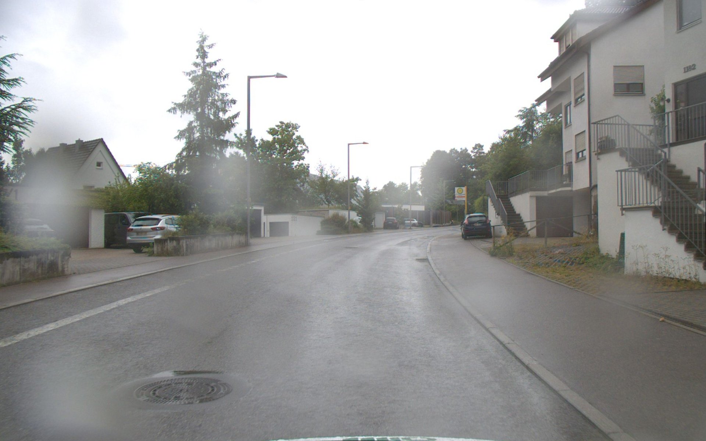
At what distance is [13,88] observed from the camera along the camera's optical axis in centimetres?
2219

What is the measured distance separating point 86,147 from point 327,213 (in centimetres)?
2390

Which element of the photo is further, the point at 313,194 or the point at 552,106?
the point at 313,194

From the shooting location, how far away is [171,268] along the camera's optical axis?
17.1 meters

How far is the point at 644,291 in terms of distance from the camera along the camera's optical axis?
11.6 metres

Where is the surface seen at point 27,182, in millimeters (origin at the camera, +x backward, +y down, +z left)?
(-34701, -1944, 19380)

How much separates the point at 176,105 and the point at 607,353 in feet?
95.5

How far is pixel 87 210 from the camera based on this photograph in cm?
3118

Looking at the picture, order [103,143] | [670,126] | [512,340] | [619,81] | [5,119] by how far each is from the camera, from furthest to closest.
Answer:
1. [103,143]
2. [619,81]
3. [5,119]
4. [670,126]
5. [512,340]

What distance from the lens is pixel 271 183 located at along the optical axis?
64.4 meters

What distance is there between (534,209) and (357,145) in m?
24.7

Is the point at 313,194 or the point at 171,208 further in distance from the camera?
the point at 313,194

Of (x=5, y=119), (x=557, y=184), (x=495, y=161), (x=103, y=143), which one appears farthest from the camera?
(x=103, y=143)

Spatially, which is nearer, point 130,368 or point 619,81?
point 130,368

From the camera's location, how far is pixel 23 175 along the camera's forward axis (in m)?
36.1

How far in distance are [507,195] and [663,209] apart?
2576 centimetres

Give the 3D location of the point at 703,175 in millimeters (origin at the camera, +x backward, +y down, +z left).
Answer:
(-15501, -1020, -9007)

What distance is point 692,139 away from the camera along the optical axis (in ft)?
52.4

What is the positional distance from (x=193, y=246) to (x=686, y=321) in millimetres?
18105

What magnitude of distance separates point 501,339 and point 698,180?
1113cm

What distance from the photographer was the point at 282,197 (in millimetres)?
66198

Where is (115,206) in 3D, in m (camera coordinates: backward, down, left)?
(-36.56, -0.62, 15.01)

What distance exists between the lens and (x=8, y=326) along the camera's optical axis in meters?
8.37
